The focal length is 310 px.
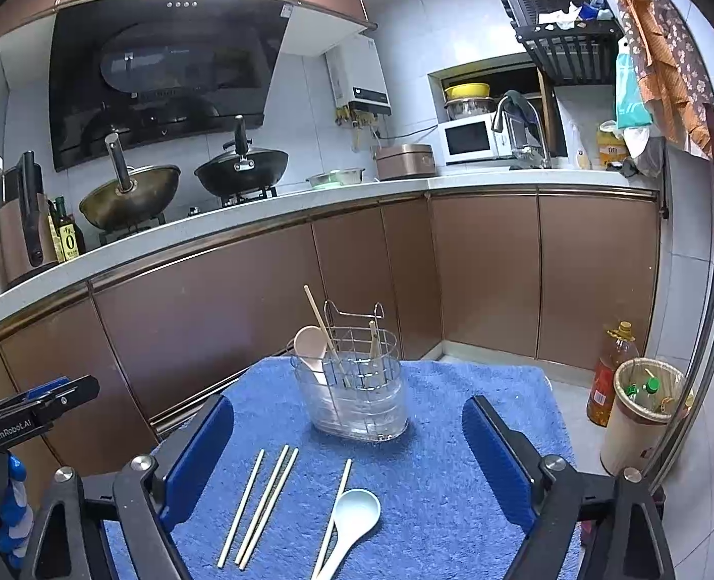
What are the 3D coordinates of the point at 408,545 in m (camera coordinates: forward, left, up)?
(0.218, -0.052, -0.242)

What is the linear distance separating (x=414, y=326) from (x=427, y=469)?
89.1cm

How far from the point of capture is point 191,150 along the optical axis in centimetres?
103.0

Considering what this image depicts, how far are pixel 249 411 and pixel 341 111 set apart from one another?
61.99 inches

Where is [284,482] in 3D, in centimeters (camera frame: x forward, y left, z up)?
(31.9, 8.9, -23.5)

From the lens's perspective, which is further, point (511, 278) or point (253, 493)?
point (511, 278)

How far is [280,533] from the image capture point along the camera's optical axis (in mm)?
246

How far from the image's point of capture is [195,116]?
94.4 centimetres

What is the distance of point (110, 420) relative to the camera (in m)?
0.451

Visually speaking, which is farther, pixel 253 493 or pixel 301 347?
pixel 301 347

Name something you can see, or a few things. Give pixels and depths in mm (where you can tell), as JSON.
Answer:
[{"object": "blue towel", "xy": [454, 417], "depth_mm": 389}, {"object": "pale blue spoon", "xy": [348, 533], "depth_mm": 235}, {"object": "bin", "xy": [641, 412]}, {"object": "oil bottle", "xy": [608, 377], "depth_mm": 697}, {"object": "clear utensil holder", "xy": [355, 392]}]

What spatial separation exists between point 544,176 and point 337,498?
1.041 meters

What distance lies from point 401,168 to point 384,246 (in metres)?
0.713

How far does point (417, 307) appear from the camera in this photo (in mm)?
1198

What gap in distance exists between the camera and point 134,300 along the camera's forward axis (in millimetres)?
500

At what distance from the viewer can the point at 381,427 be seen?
0.358 metres

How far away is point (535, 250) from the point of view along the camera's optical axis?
0.951 m
